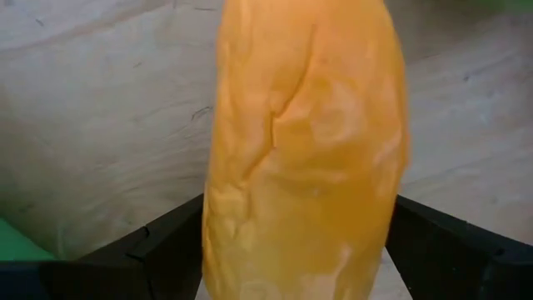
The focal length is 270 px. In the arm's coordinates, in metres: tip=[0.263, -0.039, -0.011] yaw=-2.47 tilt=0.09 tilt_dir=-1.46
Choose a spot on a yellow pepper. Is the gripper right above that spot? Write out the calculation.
Yellow pepper: pixel (304, 158)
Going straight down, the gripper lands at: (293, 199)
Error right in the picture: about -0.002 m
Error up in the picture: about 0.026 m
Picture right, in the arm's axes = (cos(yaw), sin(yaw)) = (cos(-2.47), sin(-2.47)) = (-0.783, -0.622)
Picture up, in the arm's axes = (-sin(yaw), cos(yaw)) = (0.622, -0.783)
Move = error right * picture right + error up * picture up = -0.002 * (-0.783, -0.622) + 0.026 * (0.622, -0.783) = (0.018, -0.019) m
Goal = tip + move = (0.263, -0.039) + (0.018, -0.019) = (0.281, -0.058) m
Length of the move = sqrt(0.018^2 + (-0.019)^2) = 0.026 m
Lined up (within 0.02 m)? 0.026 >= 0.02, so no
